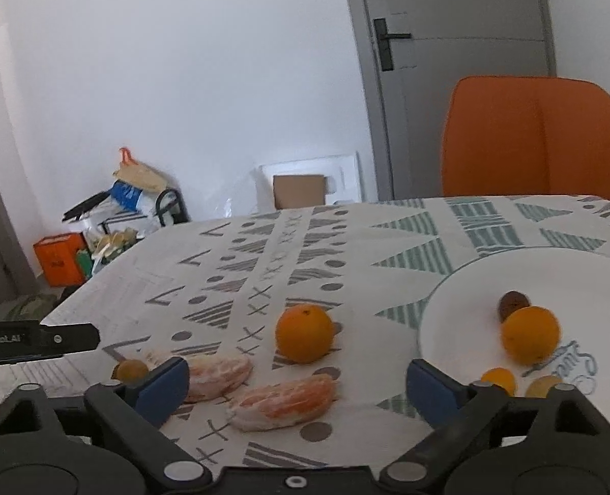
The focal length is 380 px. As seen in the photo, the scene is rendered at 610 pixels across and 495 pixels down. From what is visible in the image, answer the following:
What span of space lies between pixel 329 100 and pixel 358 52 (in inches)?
10.10

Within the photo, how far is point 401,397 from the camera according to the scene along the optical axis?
8.36 inches

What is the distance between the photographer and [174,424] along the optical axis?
0.731 feet

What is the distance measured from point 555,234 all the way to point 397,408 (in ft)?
0.929

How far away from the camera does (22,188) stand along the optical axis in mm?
2103

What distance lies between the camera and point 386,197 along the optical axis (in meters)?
1.737

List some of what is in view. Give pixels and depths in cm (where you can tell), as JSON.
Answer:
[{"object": "small yellow-brown fruit", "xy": [131, 371]}, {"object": "whole orange", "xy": [306, 333], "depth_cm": 25.0}, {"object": "brown fruit", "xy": [513, 303], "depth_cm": 23.4}, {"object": "white plate", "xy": [540, 265], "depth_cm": 25.4}, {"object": "orange chair", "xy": [545, 134], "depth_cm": 64.1}]

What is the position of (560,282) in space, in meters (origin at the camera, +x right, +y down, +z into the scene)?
(0.196, 0.023, 0.243)

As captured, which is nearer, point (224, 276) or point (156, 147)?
point (224, 276)

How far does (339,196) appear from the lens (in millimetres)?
1762

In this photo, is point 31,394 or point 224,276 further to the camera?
point 224,276

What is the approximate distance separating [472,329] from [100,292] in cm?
41.2

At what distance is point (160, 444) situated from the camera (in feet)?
0.197

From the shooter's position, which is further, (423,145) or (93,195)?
(93,195)

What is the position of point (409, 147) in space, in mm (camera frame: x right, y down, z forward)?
(466, -451, 1612)

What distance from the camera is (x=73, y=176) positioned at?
2.028 metres

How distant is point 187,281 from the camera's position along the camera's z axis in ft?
1.318

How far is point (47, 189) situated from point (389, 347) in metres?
2.635
